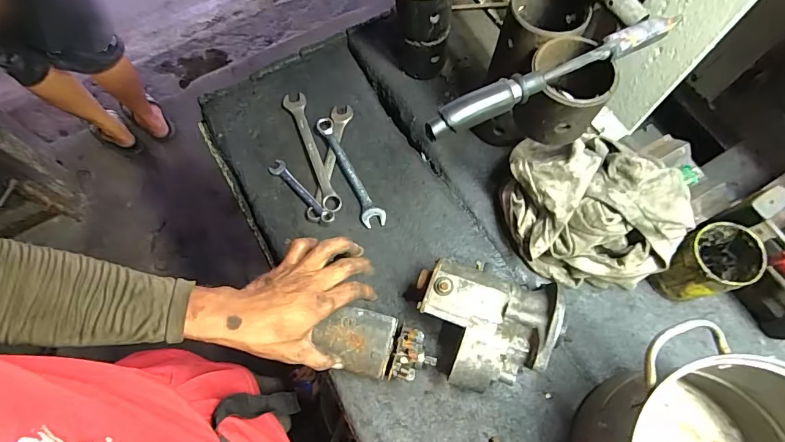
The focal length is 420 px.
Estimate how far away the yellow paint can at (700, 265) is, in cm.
52.0
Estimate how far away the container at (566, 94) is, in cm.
45.5
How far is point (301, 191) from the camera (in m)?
0.63
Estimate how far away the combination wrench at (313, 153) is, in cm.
65.9
